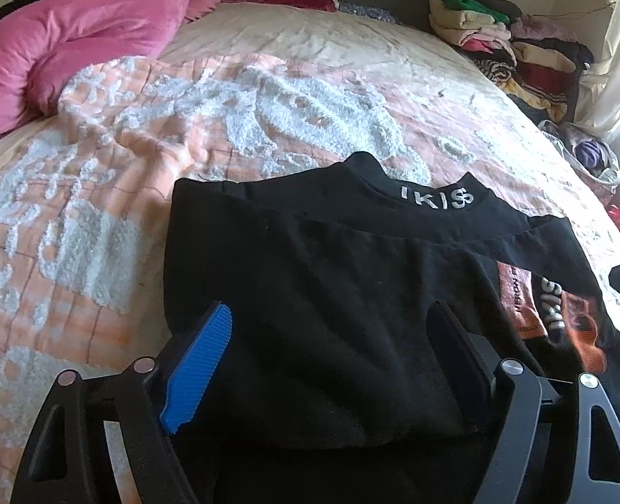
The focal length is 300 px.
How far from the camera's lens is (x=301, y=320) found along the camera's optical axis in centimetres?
14.7

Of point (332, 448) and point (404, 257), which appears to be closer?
point (332, 448)

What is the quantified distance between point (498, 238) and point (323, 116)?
236mm

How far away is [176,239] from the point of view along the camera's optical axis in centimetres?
16.2

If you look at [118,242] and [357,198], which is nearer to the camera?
[118,242]

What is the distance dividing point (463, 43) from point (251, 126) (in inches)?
57.04

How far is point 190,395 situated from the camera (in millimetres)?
77

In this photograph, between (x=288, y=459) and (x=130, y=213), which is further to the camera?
(x=130, y=213)

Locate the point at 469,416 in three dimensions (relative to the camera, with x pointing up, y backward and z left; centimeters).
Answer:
(-4.7, -6.5, -4.3)

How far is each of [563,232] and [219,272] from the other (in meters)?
0.342

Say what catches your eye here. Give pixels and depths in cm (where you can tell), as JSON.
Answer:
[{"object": "pink duvet", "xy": [37, 57]}, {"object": "black sweatshirt", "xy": [327, 289], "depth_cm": 16.1}]

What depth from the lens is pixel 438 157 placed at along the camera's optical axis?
32.7cm

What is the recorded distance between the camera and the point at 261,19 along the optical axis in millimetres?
774

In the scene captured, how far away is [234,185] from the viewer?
20.7 cm

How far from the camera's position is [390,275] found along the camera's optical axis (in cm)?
17.9

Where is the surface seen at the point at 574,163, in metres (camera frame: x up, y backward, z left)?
(0.386, -0.930, -1.227)

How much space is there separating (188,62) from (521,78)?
5.321 ft

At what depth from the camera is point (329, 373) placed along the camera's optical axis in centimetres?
13.4
